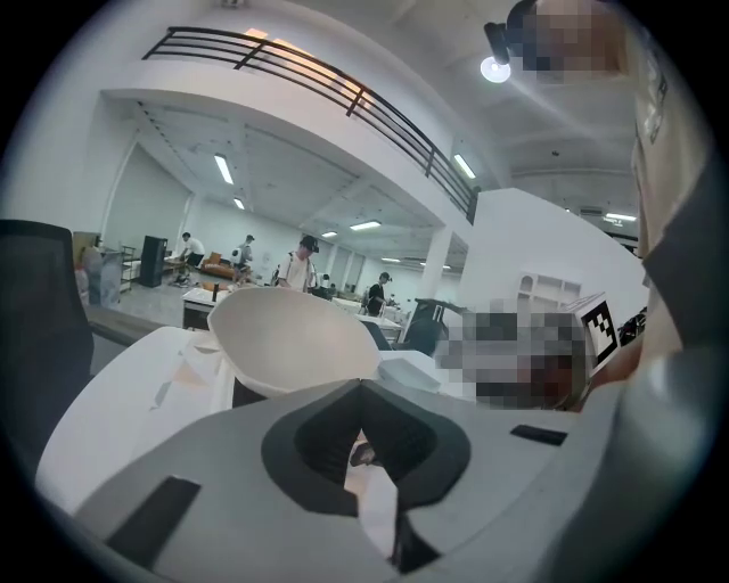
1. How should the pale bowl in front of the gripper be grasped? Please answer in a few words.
Gently, by its rim.
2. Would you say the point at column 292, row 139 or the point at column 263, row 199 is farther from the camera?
the point at column 263, row 199
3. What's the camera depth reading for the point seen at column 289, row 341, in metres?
around 0.36 meters
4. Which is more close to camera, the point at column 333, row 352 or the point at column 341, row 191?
the point at column 333, row 352
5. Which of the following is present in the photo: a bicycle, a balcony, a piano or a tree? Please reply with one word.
Balcony
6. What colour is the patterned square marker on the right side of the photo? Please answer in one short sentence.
The marker is black and white.
